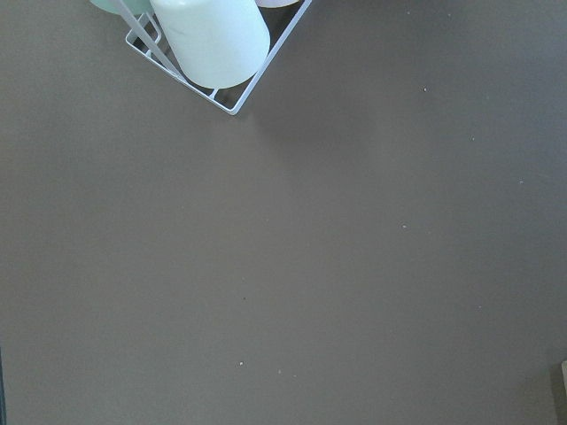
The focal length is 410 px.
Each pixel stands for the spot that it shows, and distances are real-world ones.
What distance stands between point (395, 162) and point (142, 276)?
0.27 m

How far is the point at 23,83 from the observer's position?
421 mm

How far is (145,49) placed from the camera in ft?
1.35

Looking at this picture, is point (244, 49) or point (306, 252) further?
point (306, 252)

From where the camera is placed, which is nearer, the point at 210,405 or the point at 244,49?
the point at 244,49

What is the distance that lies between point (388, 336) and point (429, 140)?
0.19m

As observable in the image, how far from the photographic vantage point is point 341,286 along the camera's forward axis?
393mm

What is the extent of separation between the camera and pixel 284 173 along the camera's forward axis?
401 millimetres

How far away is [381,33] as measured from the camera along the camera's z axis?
1.318ft

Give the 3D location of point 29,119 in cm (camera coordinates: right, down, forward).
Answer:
(-26.0, -9.7, 41.9)

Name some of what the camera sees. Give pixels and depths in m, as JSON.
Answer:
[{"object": "cup rack", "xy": [233, 111], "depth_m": 0.397}]

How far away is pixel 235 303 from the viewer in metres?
0.40

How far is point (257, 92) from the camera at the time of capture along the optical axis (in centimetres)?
40.7

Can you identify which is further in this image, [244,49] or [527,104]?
[527,104]

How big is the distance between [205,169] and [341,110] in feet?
0.48

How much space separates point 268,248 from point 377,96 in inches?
7.15

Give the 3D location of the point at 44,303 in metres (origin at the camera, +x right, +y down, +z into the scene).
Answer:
(-0.239, 0.088, 0.410)

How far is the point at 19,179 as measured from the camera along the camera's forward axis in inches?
16.43
